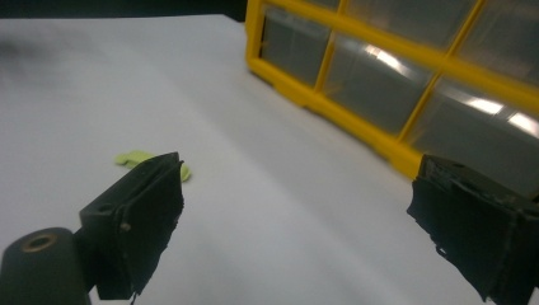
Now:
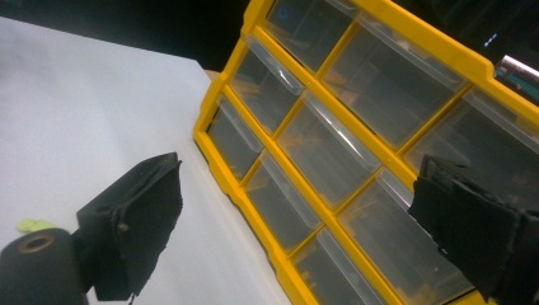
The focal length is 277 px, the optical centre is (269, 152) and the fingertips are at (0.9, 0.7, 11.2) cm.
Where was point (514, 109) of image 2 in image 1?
out of view
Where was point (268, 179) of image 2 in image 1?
[349, 63]
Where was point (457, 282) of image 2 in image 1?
out of view
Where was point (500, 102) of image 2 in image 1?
out of view
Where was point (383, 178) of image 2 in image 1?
out of view
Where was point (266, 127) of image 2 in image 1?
[325, 6]
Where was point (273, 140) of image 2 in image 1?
[340, 14]
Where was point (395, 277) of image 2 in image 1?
out of view
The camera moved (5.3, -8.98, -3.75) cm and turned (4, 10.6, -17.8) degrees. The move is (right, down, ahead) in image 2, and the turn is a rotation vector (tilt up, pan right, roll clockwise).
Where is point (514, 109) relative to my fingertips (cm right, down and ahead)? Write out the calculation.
Same point in image 1: out of view, so can't triangulate
Depth ≈ 19.4 cm
Right of the camera = (x − centre x) × depth ÷ focal length = (514 − 269) × 19.4 ÷ 277 = 17.2 cm
Down from the camera = (y − centre y) × depth ÷ focal length = (109 − 152) × 19.4 ÷ 277 = -3.0 cm
Offset = (right, down, depth) − fingertips = (17.2, -3.0, 19.4) − (0.9, 0.7, 11.2) = (16.3, -3.7, 8.2) cm
If I closed now, would that point be between the fingertips? no
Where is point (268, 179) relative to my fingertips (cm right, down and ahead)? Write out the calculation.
Same point in image 1: (349, 63)
Lens distortion: small
Without the rotation = (349, 63) rotated by (-4, -10.6, 17.8) degrees = (314, 106)
Parallax in y = 106 − 179 = -73 px
Pixels from centre = 106 − 152 = -46 px
Depth = (focal length × move down − pixels from centre × move ahead) ÷ parallax = (277 × (-8.98) − (-46) × (-3.75)) ÷ (-73) = (-2487.46 − 172.5) ÷ (-73) = -2659.96 ÷ (-73) = 36.4 cm
Right of the camera = (x − centre x) × depth ÷ focal length = (268 − 269) × 36.4 ÷ 277 = -0.1 cm
Down from the camera = (y − centre y) × depth ÷ focal length = (179 − 152) × 36.4 ÷ 277 = 3.5 cm
Offset = (right, down, depth) − fingertips = (-0.1, 3.5, 36.4) − (0.9, 0.7, 11.2) = (-1.0, 2.8, 25.2) cm
If I closed now, would that point be between the fingertips? no
